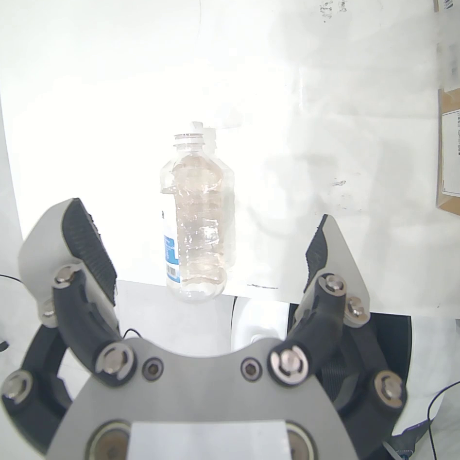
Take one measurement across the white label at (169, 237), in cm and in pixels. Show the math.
Real size ~ 8.9 cm
Edge pixels: (167, 194), (172, 281)
Apparent size = sqrt((172 - 167)**2 + (281 - 194)**2) = 87 px
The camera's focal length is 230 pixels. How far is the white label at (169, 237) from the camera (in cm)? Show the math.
Depth = focal length * real size / apparent size = 230 * 8.9 / 87 = 23.5 cm
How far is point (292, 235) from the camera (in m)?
0.261
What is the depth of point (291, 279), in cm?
27.3
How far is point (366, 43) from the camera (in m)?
0.204
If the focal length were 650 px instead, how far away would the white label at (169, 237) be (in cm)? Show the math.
Depth = focal length * real size / apparent size = 650 * 8.9 / 87 = 66.5 cm
